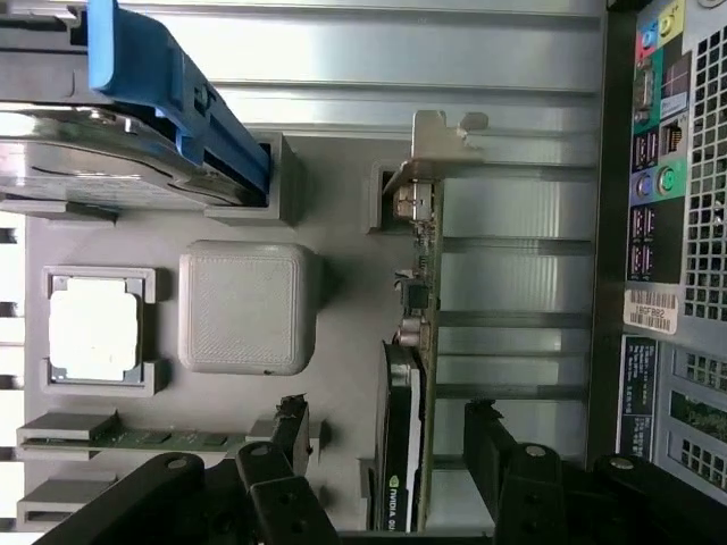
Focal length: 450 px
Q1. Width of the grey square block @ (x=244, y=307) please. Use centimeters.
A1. 2.9 centimeters.

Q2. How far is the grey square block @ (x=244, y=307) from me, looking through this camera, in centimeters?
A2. 9.4 centimeters.

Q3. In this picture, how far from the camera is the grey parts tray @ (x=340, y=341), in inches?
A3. 9.3 inches.

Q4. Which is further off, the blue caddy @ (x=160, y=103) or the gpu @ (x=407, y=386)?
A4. The gpu.

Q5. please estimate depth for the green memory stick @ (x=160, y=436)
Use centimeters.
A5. 22.5 centimeters.

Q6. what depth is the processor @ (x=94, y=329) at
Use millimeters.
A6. 218 millimeters.

